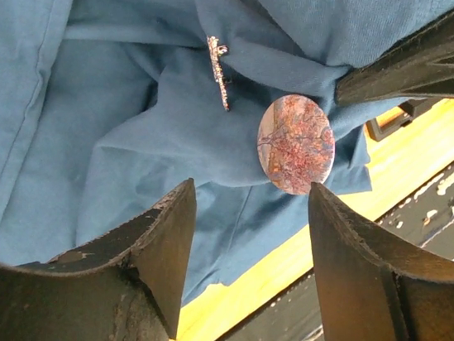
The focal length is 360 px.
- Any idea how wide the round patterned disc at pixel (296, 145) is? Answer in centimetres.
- 3.4 cm
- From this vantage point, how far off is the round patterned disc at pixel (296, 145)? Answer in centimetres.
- 15.1 cm
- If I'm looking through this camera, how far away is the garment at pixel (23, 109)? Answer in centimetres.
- 22.0 cm
